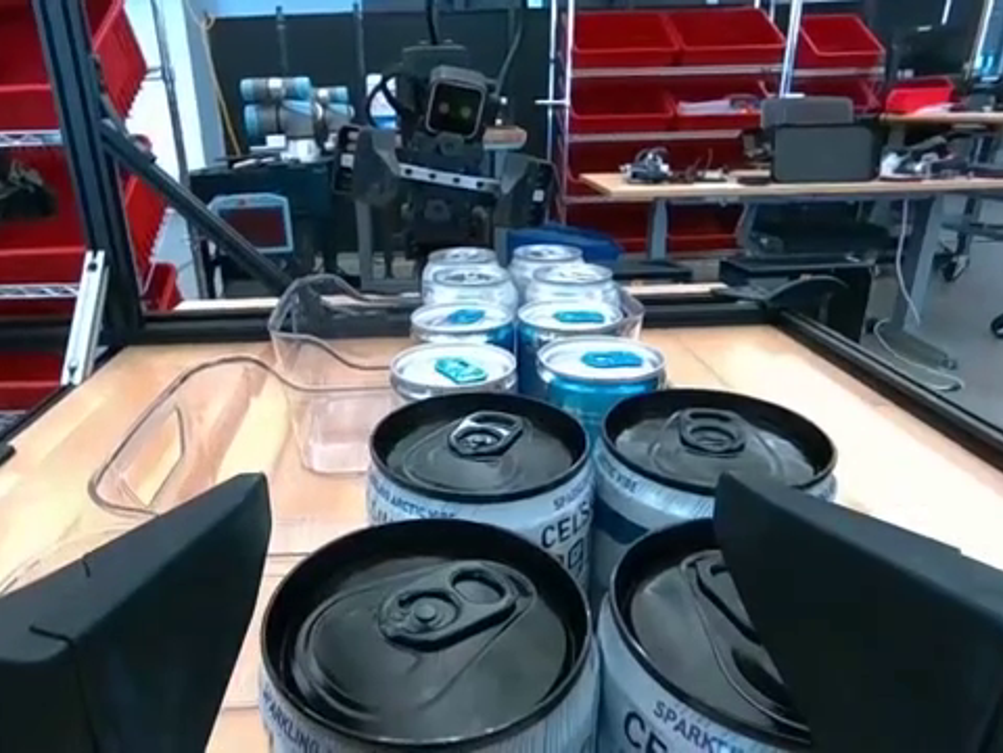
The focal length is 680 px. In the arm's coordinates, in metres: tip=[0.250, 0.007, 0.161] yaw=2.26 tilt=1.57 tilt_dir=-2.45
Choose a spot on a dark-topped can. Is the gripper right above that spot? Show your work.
Dark-topped can: pixel (429, 649)
Going straight down, the gripper lands at: (498, 629)
Error right in the picture: about -0.012 m
Error up in the picture: about -0.004 m
Picture right, in the arm's axes = (cos(yaw), sin(yaw)) = (cos(2.26), sin(2.26)) = (-0.636, 0.772)
Picture up, in the arm's axes = (-sin(yaw), cos(yaw)) = (-0.772, -0.636)
Move = error right * picture right + error up * picture up = -0.012 * (-0.636, 0.772) + (-0.004) * (-0.772, -0.636) = (0.011, -0.007) m
Goal = tip + move = (0.250, 0.007) + (0.011, -0.007) = (0.261, 0.000) m
Length of the move = sqrt(0.011^2 + (-0.007)^2) = 0.013 m
Lined up (within 0.02 m)? 0.013 < 0.02, so yes
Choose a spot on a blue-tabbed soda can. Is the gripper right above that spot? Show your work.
Blue-tabbed soda can: pixel (596, 369)
Going straight down, the gripper lands at: (498, 629)
Error right in the picture: about 0.053 m
Error up in the picture: about 0.162 m
Picture right, in the arm's axes = (cos(yaw), sin(yaw)) = (cos(2.26), sin(2.26)) = (-0.636, 0.772)
Picture up, in the arm's axes = (-sin(yaw), cos(yaw)) = (-0.772, -0.636)
Move = error right * picture right + error up * picture up = 0.053 * (-0.636, 0.772) + 0.162 * (-0.772, -0.636) = (-0.159, -0.062) m
Goal = tip + move = (0.250, 0.007) + (-0.159, -0.062) = (0.091, -0.055) m
Length of the move = sqrt((-0.159)^2 + (-0.062)^2) = 0.171 m
Lined up (within 0.02 m)? 0.171 >= 0.02, so no
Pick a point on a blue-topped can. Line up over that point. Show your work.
Blue-topped can: pixel (448, 323)
Going straight down, the gripper lands at: (498, 629)
Error right in the picture: about -0.005 m
Error up in the picture: about 0.231 m
Picture right, in the arm's axes = (cos(yaw), sin(yaw)) = (cos(2.26), sin(2.26)) = (-0.636, 0.772)
Picture up, in the arm's axes = (-sin(yaw), cos(yaw)) = (-0.772, -0.636)
Move = error right * picture right + error up * picture up = -0.005 * (-0.636, 0.772) + 0.231 * (-0.772, -0.636) = (-0.175, -0.151) m
Goal = tip + move = (0.250, 0.007) + (-0.175, -0.151) = (0.075, -0.144) m
Length of the move = sqrt((-0.175)^2 + (-0.151)^2) = 0.231 m
Lined up before moving (within 0.02 m)? 0.231 >= 0.02, so no
